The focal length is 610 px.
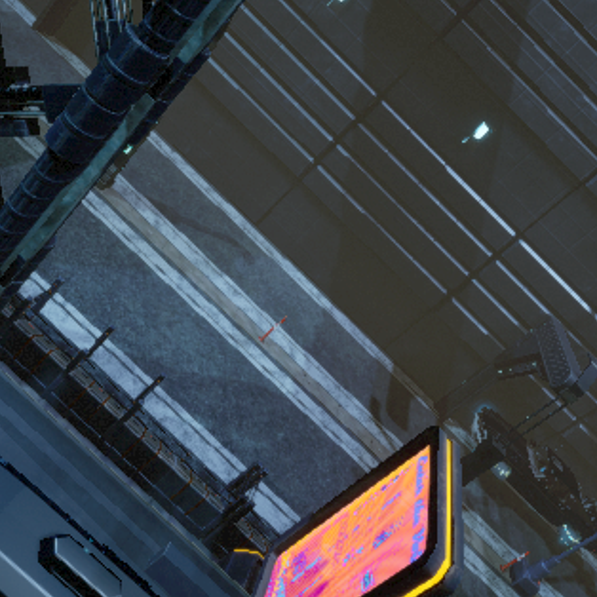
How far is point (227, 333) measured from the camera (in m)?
15.3

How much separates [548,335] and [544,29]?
884 centimetres

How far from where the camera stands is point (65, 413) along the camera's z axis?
10.6 m

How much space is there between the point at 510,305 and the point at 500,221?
2754 mm

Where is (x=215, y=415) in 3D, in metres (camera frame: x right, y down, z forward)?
(-1.68, 2.34, 13.23)

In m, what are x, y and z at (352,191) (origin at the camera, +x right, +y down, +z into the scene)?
(1.74, -3.44, 18.71)

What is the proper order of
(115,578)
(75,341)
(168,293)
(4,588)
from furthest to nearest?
(168,293) → (75,341) → (115,578) → (4,588)

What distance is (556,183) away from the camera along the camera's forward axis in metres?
17.4

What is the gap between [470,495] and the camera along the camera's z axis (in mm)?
18720

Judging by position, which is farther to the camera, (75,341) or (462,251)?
(462,251)

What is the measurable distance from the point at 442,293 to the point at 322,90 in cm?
744

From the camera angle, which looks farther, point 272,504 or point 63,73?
point 63,73

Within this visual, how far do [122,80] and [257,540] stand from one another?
8.32 metres

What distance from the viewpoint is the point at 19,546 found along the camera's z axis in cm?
339

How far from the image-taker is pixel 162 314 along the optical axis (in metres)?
14.1

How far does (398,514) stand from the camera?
15.6 meters

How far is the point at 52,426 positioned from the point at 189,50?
279 inches

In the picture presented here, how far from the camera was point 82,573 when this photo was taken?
3.43 meters

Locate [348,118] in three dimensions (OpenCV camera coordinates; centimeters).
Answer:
(156, -550, 1783)

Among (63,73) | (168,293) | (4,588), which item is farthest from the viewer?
(63,73)

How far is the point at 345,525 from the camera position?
9536 mm

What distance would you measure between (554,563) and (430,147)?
1185cm

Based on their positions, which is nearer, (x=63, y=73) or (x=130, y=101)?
(x=130, y=101)
